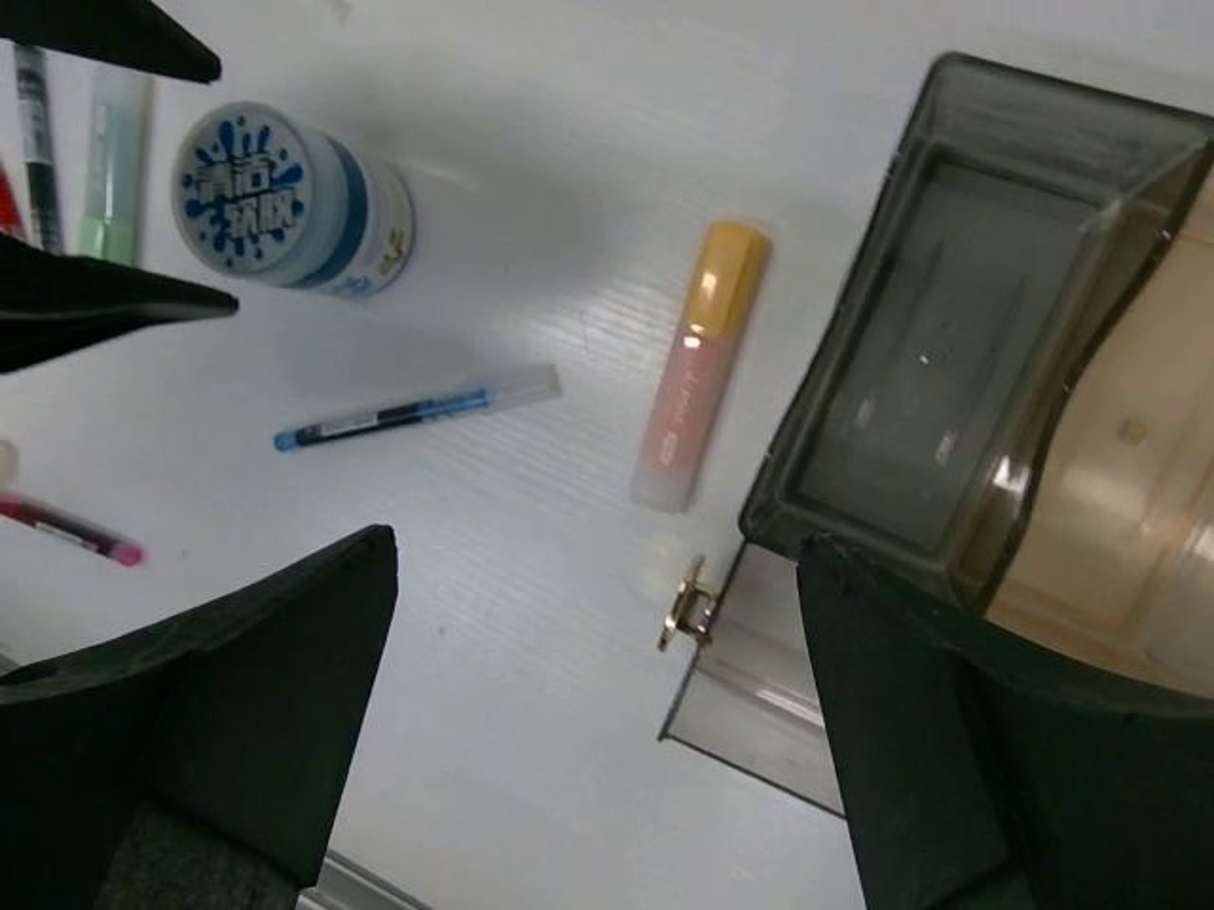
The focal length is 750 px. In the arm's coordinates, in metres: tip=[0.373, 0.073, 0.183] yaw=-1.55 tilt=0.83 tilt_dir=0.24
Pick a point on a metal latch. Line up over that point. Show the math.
Metal latch: pixel (687, 607)
Spot straight below the gripper: (704, 469)
Gap right in the picture ≈ -0.002 m
Gap up in the picture ≈ -0.050 m
Picture right, in the arm's axes = (cos(yaw), sin(yaw)) = (cos(-1.55), sin(-1.55)) = (0.021, -1.000)
Picture up, in the arm's axes = (-sin(yaw), cos(yaw)) = (1.000, 0.021)
Move = gap right × picture right + gap up × picture up = -0.002 × (0.021, -1.000) + (-0.050) × (1.000, 0.021) = (-0.050, 0.001) m
Goal = tip + move = (0.373, 0.073) + (-0.050, 0.001) = (0.323, 0.074) m
Distance to move = √((-0.050)² + 0.001²) = 0.050 m
Lined up before moving (within 0.02 m)? 0.050 ≥ 0.02, so no
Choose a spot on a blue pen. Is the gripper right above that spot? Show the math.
Blue pen: pixel (412, 408)
Spot straight below the gripper: (704, 469)
Gap right in the picture ≈ -0.129 m
Gap up in the picture ≈ 0.026 m
Picture right, in the arm's axes = (cos(yaw), sin(yaw)) = (cos(-1.55), sin(-1.55)) = (0.021, -1.000)
Picture up, in the arm's axes = (-sin(yaw), cos(yaw)) = (1.000, 0.021)
Move = gap right × picture right + gap up × picture up = -0.129 × (0.021, -1.000) + 0.026 × (1.000, 0.021) = (0.023, 0.130) m
Goal = tip + move = (0.373, 0.073) + (0.023, 0.130) = (0.396, 0.203) m
Distance to move = √(0.023² + 0.130²) = 0.132 m
Lined up (within 0.02 m)? 0.132 ≥ 0.02, so no
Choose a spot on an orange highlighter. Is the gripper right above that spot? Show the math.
Orange highlighter: pixel (698, 364)
Spot straight below the gripper: (704, 469)
Gap right in the picture ≈ 0.000 m
Gap up in the picture ≈ 0.043 m
Picture right, in the arm's axes = (cos(yaw), sin(yaw)) = (cos(-1.55), sin(-1.55)) = (0.021, -1.000)
Picture up, in the arm's axes = (-sin(yaw), cos(yaw)) = (1.000, 0.021)
Move = gap right × picture right + gap up × picture up = 0.000 × (0.021, -1.000) + 0.043 × (1.000, 0.021) = (0.043, 0.001) m
Goal = tip + move = (0.373, 0.073) + (0.043, 0.001) = (0.416, 0.074) m
Distance to move = √(0.043² + 0.001²) = 0.043 m
Lined up (within 0.02 m)? 0.043 ≥ 0.02, so no
